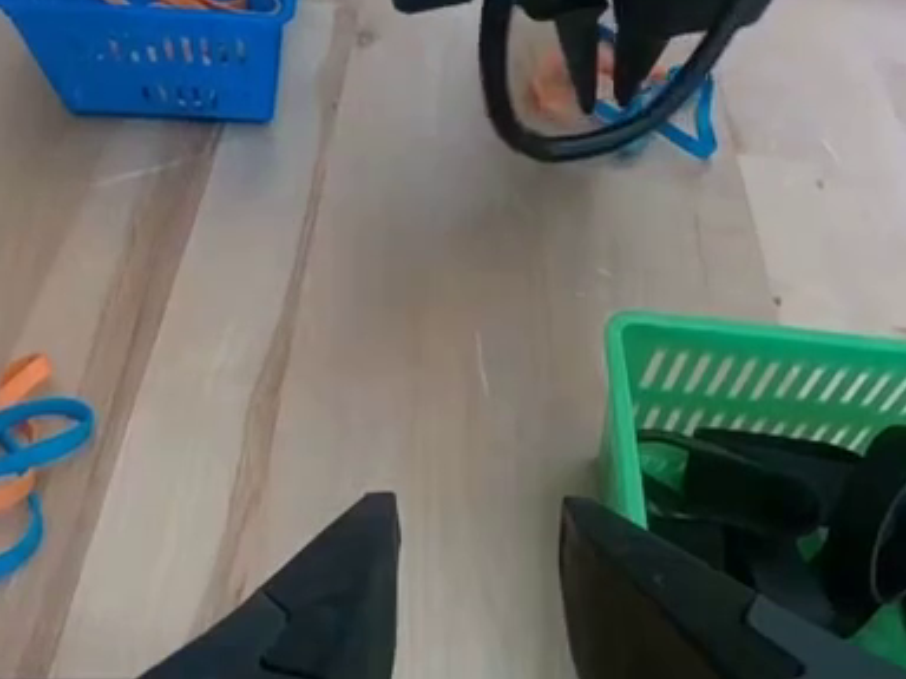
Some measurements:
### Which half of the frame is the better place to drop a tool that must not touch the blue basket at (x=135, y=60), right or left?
Right.

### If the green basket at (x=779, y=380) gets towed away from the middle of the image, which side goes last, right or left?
Left.

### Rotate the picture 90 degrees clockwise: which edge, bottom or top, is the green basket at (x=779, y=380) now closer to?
Bottom.

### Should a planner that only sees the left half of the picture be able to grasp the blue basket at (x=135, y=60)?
Yes.

